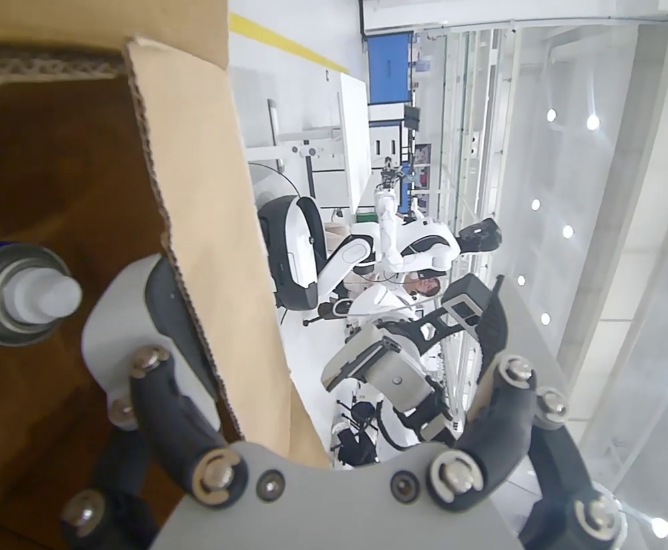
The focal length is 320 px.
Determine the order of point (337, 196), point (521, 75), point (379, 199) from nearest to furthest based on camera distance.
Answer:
point (379, 199)
point (337, 196)
point (521, 75)

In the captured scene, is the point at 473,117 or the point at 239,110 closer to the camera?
the point at 239,110

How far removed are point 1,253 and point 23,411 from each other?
0.506 ft

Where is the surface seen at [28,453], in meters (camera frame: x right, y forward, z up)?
(-0.209, 0.209, -0.123)

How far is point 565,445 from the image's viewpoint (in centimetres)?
7.3

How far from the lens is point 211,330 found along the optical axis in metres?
0.118

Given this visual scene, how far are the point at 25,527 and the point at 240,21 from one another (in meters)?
2.319

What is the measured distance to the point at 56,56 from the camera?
0.270 feet

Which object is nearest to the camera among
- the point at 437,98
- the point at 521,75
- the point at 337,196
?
the point at 337,196

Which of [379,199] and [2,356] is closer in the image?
[2,356]

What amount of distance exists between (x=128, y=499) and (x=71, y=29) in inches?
4.82

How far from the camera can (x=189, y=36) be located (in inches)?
5.08

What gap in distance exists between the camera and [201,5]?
5.17 inches

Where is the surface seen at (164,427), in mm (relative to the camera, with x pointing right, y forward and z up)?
(-36, 68, -33)

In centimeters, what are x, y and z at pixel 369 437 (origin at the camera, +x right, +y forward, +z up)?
(45.2, 402.7, -203.7)

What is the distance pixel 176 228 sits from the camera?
10.5 centimetres

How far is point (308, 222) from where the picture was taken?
2047mm

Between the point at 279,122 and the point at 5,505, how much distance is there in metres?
2.459

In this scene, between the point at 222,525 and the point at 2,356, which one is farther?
the point at 2,356

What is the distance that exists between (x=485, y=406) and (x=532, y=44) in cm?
696.5

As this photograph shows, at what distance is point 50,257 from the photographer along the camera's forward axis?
0.433 ft

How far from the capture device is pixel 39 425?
21.7 cm
